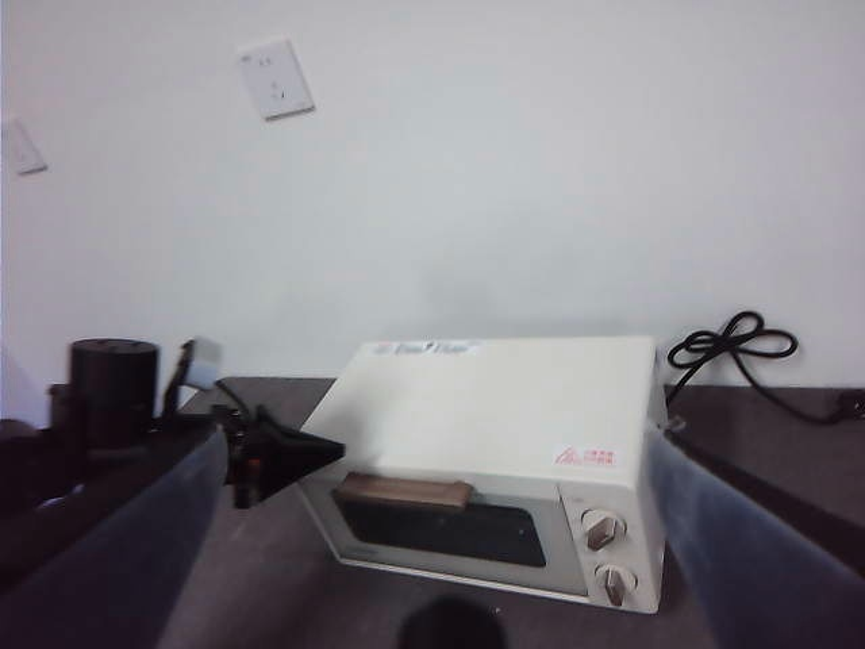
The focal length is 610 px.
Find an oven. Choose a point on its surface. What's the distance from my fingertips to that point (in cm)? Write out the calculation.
Where the fingertips would meet: at (442, 439), depth ≈ 13.4 cm
Oven: at (502, 459), depth ≈ 54.4 cm
Forward = object depth − fingertip depth = 54.4 − 13.4 = 41.0 cm
Right of the fingertips ≈ 5.3 cm
Down from the fingertips ≈ 9.7 cm
Total distance = √(forward² + right² + down²) = √(41.0² + 5.3² + 9.7²) = 42.5 cm
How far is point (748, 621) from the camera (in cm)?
9.8
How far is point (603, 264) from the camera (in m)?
0.800
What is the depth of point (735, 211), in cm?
70.5
